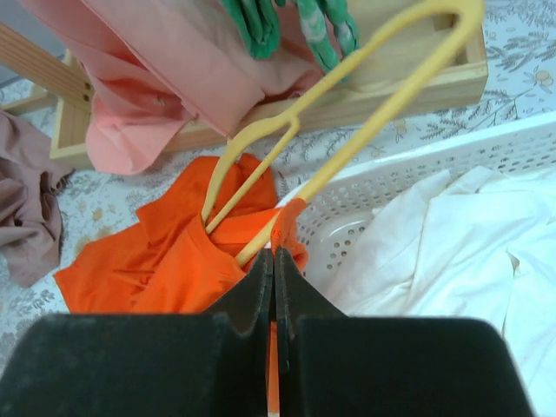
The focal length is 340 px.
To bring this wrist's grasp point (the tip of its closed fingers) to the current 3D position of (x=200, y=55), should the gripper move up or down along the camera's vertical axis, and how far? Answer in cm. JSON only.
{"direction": "up", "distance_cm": 14.6}

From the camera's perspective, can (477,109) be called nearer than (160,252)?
Yes

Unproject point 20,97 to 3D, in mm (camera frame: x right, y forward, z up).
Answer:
(-501, 655, 223)

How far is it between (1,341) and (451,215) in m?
0.66

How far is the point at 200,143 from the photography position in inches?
17.58

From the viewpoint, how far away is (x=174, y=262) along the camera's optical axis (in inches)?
14.19

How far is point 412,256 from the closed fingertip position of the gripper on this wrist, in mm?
196

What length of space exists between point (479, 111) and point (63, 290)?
0.58m

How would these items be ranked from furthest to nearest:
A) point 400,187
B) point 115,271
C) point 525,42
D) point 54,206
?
point 54,206, point 115,271, point 525,42, point 400,187

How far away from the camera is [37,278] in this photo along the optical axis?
525mm

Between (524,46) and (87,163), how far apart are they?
0.58m

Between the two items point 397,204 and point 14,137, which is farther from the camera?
point 14,137

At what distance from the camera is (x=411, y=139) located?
14.49 inches

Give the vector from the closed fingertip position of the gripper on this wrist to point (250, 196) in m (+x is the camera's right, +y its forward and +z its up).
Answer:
(-0.032, 0.259, 0.038)

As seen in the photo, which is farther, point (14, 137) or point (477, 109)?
point (14, 137)

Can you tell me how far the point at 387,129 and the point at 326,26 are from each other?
0.16 m

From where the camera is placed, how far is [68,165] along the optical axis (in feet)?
1.72

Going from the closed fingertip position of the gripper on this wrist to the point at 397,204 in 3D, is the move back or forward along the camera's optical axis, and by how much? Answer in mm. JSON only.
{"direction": "forward", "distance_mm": 161}

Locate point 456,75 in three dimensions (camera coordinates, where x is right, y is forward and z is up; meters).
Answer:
(0.165, 0.314, 0.127)

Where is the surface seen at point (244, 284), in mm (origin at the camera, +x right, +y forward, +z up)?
(-10, 100, -21)

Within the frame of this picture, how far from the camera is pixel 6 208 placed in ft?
1.76

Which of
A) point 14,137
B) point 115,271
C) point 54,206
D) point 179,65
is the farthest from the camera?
point 14,137

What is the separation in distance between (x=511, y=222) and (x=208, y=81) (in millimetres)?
286

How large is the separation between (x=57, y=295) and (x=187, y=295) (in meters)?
0.29

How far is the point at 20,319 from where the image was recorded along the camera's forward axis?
1.727 feet

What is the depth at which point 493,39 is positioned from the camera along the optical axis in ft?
1.18

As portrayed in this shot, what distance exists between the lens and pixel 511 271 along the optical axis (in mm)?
268
